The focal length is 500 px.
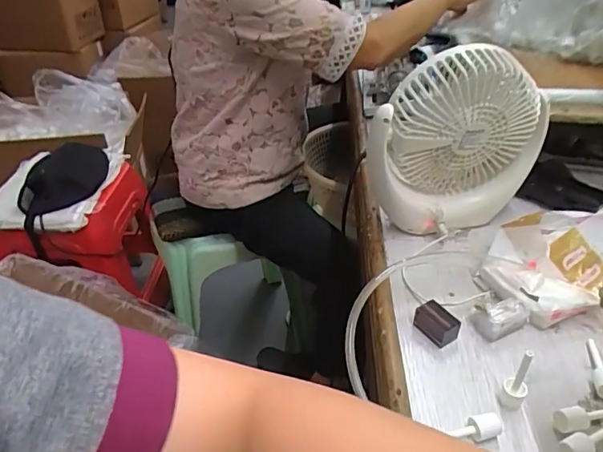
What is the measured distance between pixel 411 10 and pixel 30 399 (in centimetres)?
81.0

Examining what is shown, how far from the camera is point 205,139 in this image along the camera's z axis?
92.5cm

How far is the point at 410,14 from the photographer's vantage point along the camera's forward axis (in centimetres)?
79.6

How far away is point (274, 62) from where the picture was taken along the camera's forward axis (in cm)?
83.7

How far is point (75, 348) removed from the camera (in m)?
0.180

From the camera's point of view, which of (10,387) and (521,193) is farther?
(521,193)

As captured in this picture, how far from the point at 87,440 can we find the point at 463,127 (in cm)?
47.1

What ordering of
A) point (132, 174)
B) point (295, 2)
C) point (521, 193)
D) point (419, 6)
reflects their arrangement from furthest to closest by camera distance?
point (132, 174) > point (419, 6) > point (295, 2) > point (521, 193)

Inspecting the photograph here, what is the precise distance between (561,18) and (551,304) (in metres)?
0.502

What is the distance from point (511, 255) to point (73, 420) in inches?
19.06

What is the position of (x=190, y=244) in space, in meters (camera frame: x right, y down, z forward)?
(-0.240, 0.039, 1.076)

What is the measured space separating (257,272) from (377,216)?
0.981 m

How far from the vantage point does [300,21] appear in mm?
754

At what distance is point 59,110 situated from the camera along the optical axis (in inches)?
61.77

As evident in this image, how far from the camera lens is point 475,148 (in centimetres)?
55.5

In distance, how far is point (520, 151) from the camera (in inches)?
22.81

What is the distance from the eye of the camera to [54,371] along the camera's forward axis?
0.170 m

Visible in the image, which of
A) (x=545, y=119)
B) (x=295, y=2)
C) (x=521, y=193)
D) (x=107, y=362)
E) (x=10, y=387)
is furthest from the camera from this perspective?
(x=295, y=2)

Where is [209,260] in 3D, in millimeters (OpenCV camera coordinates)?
(-201, 76, 1090)

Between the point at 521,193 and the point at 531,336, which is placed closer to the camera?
the point at 531,336

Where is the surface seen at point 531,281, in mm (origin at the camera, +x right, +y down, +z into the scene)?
(224, 54, 486)

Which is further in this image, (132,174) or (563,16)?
(132,174)

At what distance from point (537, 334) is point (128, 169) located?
1.109 meters
